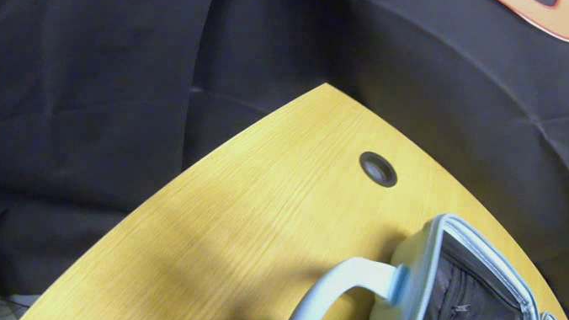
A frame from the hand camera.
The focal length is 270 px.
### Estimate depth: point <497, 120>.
296 millimetres

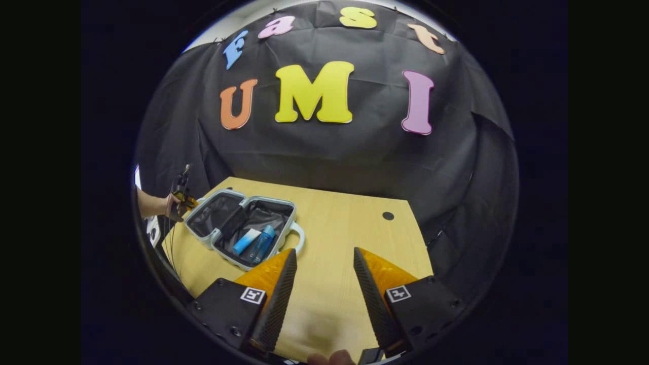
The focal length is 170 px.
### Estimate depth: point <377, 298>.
75 millimetres

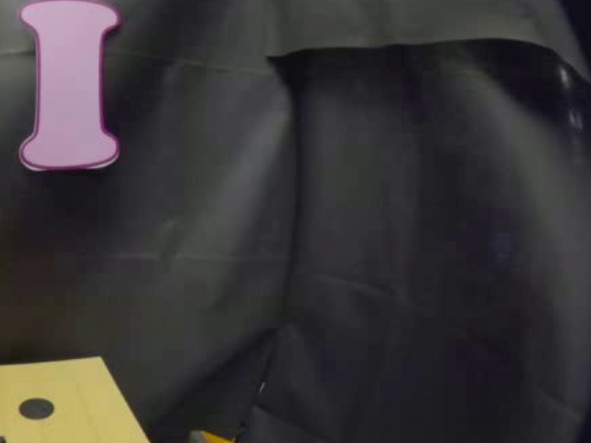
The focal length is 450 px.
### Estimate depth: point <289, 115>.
924 millimetres

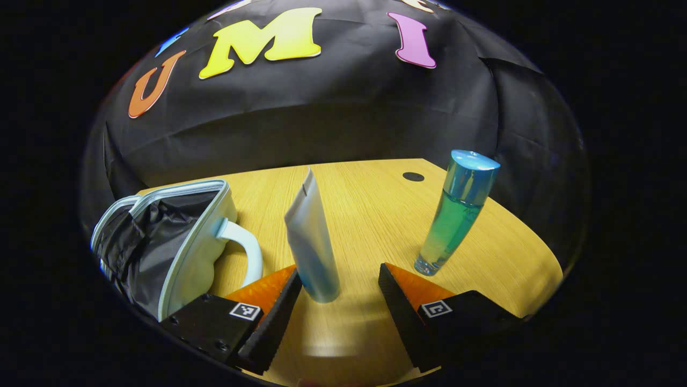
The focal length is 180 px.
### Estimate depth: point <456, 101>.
426 millimetres

